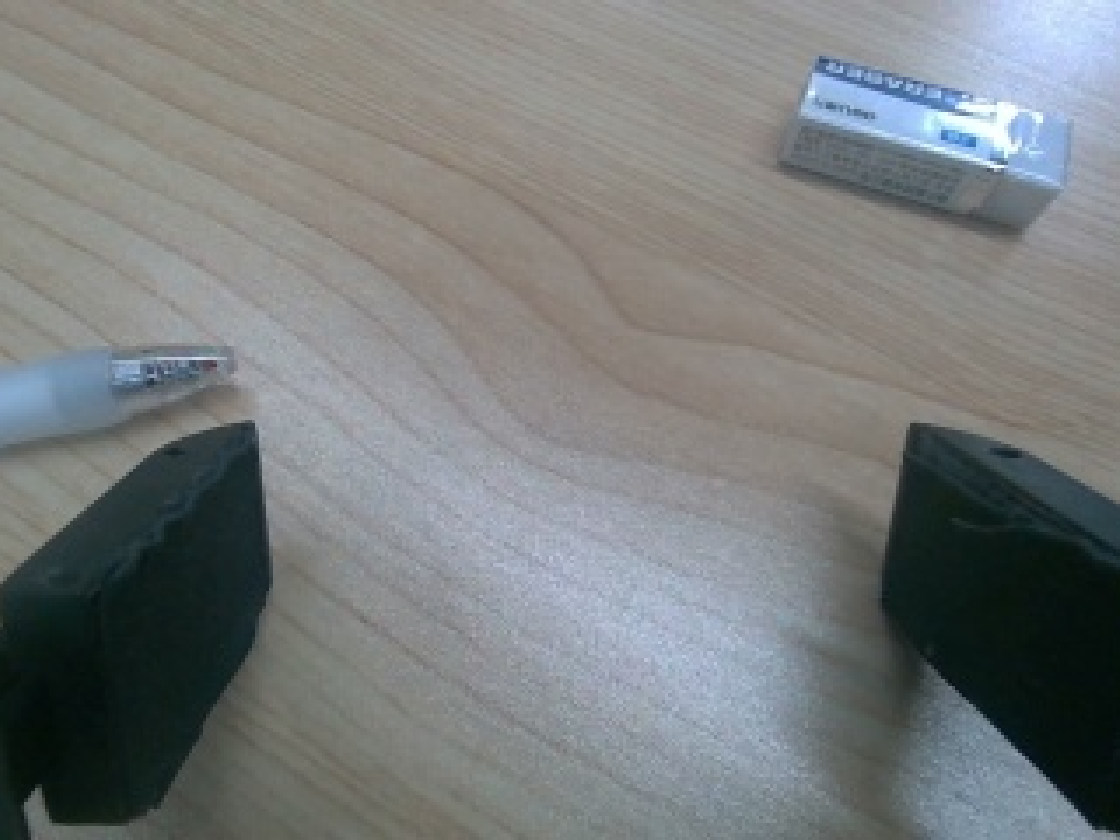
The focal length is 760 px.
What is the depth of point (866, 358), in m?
0.12
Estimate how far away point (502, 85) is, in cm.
14.8
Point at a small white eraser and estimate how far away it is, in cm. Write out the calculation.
Position in the image: (929, 145)
Endpoints: (798, 111), (1066, 178)
Size in the image = sqrt((1066 - 798)^2 + (178 - 111)^2) = 276 px
Physical size: about 4.4 cm
Depth = focal length * physical size / size in the image = 760 * 4.4 / 276 = 12.1 cm
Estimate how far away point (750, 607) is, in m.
0.10
